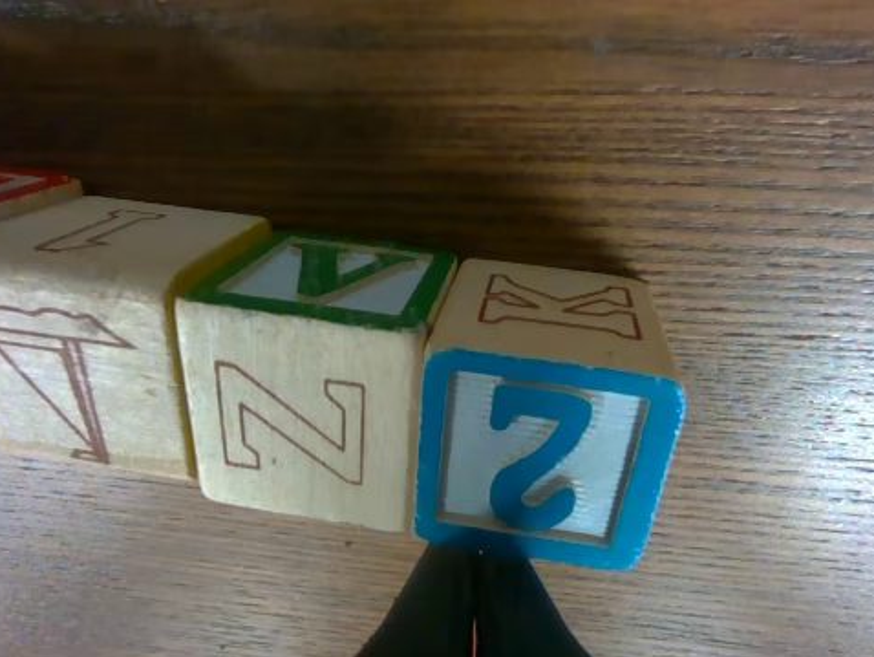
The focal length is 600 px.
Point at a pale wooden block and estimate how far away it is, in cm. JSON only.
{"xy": [61, 280], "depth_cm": 7.0}
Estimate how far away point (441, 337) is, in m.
0.068
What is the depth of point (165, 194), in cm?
9.5
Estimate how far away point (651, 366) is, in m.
0.067
